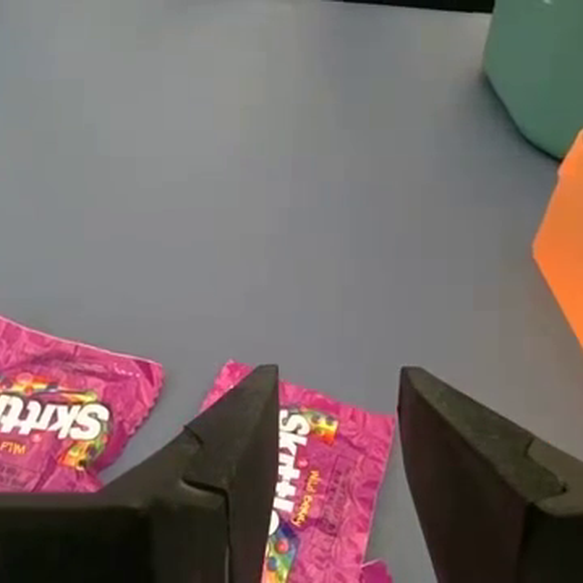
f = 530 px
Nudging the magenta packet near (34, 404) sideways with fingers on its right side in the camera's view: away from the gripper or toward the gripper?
Away from the gripper

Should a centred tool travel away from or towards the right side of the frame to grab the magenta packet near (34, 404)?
Away from

